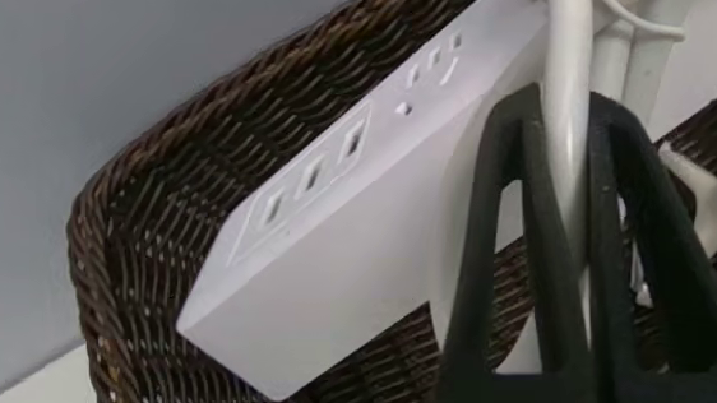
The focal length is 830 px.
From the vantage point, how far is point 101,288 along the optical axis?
12.97 inches

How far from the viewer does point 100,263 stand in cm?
33.6

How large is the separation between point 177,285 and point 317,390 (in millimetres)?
78

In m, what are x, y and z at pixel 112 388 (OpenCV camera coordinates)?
(-0.084, 0.065, 0.311)

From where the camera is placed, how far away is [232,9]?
12.56 inches

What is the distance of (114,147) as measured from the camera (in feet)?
1.181

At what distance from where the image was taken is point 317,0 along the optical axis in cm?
33.0

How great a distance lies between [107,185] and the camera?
34.9cm

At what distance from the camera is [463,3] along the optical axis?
32.9 cm

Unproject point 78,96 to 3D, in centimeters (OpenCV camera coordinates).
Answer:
(-10.5, -4.1, 33.2)

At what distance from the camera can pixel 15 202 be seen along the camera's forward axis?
1.208 feet

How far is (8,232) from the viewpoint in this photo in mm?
382

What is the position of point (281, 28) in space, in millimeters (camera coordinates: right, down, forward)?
(-30, -70, 336)
